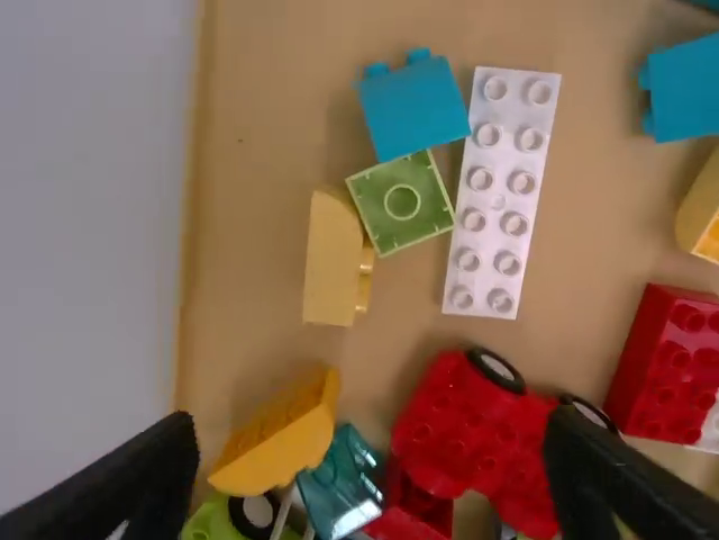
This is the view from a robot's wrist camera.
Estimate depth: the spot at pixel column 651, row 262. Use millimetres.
about 187 mm
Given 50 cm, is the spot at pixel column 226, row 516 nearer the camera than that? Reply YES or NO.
YES
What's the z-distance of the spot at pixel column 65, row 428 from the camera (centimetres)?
about 22.6 cm
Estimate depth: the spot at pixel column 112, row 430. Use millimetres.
about 225 mm
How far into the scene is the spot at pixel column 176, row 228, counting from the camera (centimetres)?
about 19.3 cm
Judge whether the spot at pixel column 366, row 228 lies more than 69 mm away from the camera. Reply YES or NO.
YES
